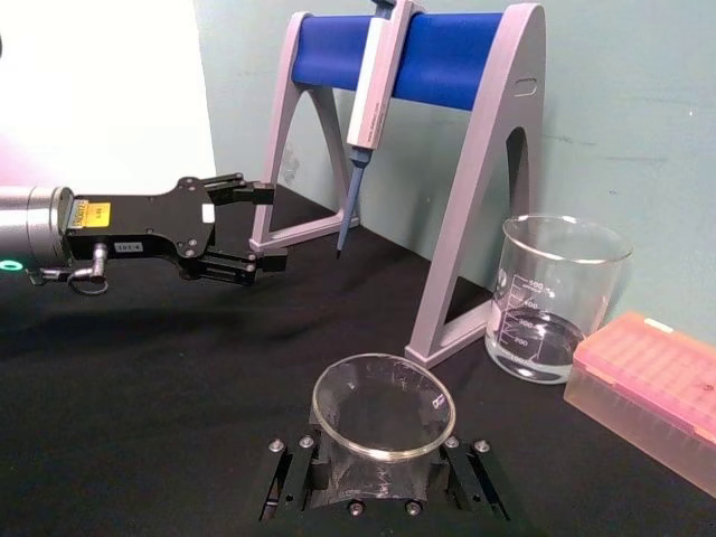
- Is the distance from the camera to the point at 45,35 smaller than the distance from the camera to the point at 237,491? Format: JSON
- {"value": false}
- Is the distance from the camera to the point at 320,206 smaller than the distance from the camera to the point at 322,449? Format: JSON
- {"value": false}
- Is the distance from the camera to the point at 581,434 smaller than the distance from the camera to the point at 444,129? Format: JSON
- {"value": true}
